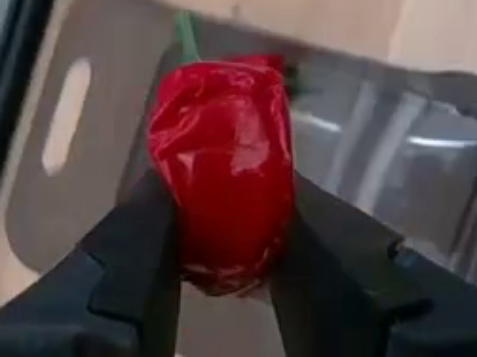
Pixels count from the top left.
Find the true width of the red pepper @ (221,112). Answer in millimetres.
18 millimetres
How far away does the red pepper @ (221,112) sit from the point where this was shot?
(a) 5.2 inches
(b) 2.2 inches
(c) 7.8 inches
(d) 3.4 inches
d
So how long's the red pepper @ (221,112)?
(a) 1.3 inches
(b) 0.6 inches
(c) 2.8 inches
a
